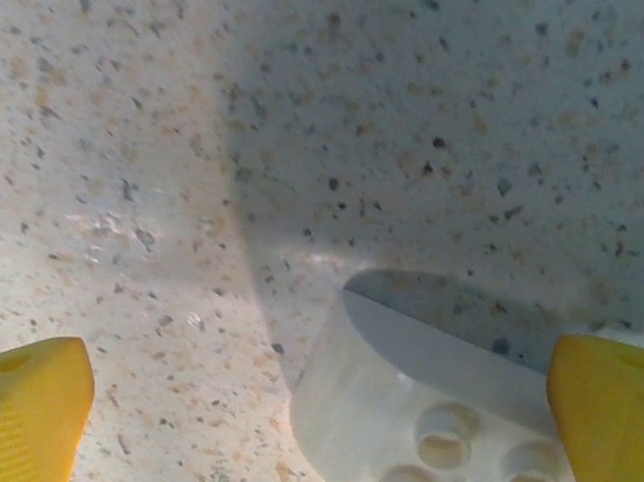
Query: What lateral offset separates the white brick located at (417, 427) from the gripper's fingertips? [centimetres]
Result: Right by 1.7 centimetres.
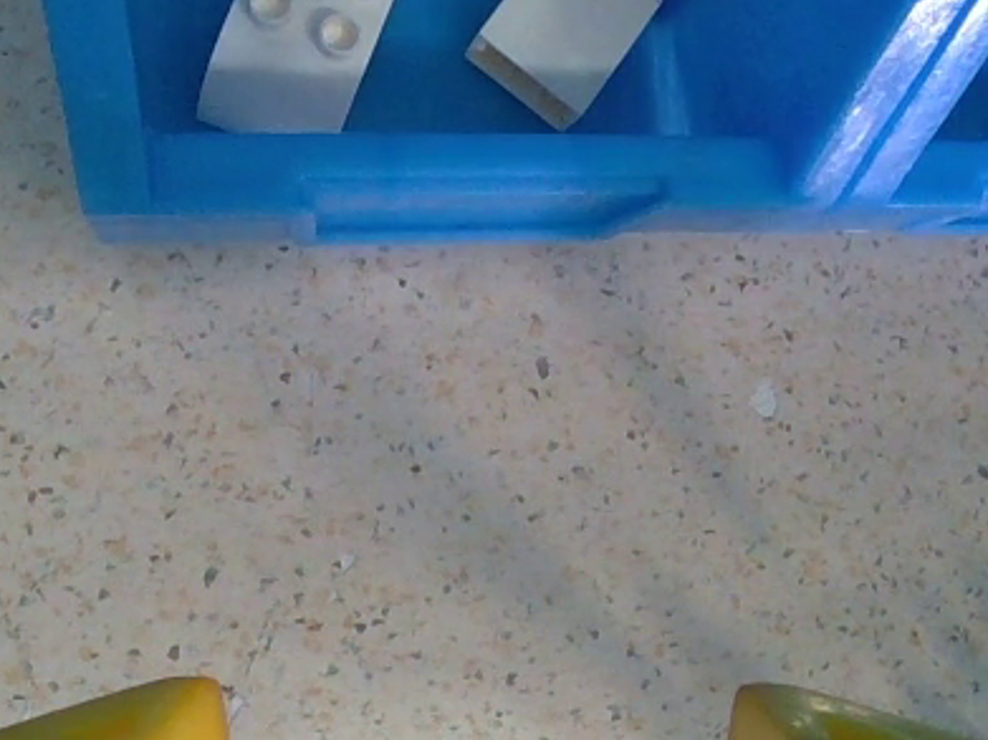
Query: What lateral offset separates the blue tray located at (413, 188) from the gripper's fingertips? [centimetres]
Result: Left by 1.3 centimetres.
